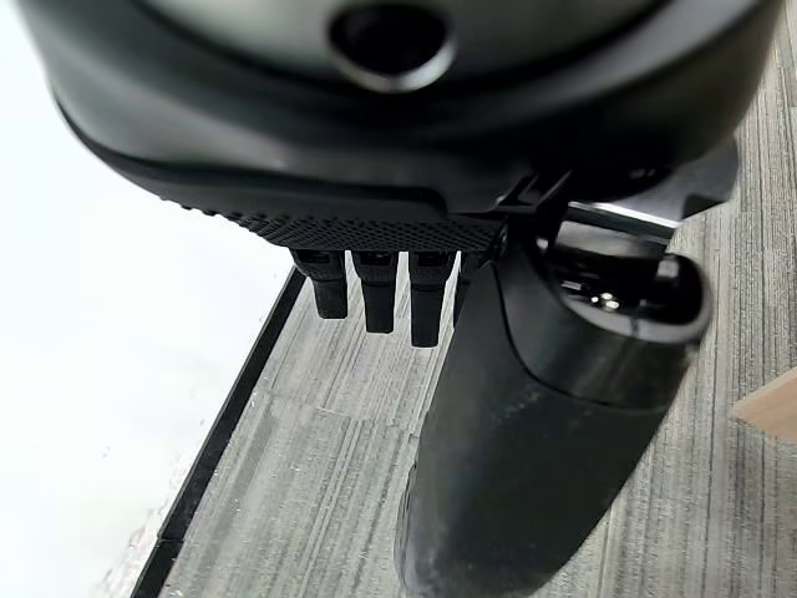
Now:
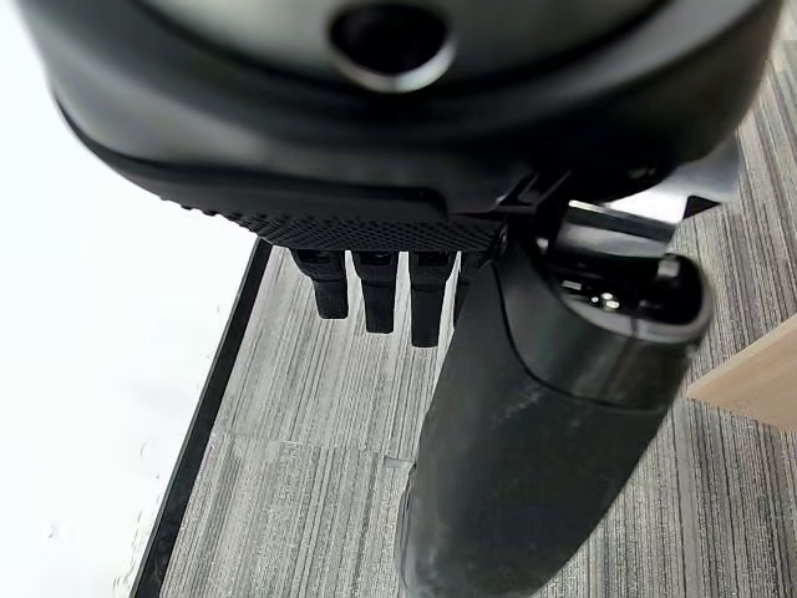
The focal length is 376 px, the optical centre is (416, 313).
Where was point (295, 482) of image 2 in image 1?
[323, 447]
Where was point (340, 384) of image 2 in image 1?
[375, 361]
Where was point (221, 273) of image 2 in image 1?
hidden
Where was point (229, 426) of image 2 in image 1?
[270, 387]
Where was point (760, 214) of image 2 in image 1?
out of view
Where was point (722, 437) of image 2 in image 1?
[764, 463]
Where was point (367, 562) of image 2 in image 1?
[381, 531]
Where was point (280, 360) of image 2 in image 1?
[322, 332]
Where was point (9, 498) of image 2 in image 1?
[73, 416]
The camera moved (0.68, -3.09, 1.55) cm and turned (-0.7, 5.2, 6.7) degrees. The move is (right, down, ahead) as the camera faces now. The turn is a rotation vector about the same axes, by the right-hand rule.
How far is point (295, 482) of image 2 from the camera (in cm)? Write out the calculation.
Same point in image 1: (323, 447)
Lens distortion: small
Corrected for the turn = (323, 447) rotated by (0.7, -5.2, -6.7) degrees = (303, 457)
Disparity in y = 457 - 482 = -25 px
Pixels from centre = 457 - 313 = 144 px
Depth = (focal length * move down - pixels from centre * move ahead) / disparity = (376 * (-3.09) - 144 * 1.55) / (-25) = (-1161.84 - 223.2) / (-25) = -1385.04 / (-25) = 55.4 cm
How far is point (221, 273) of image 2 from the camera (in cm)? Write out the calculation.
Same point in image 1: hidden, so can't triangulate
Depth by eye ~ 63.4 cm
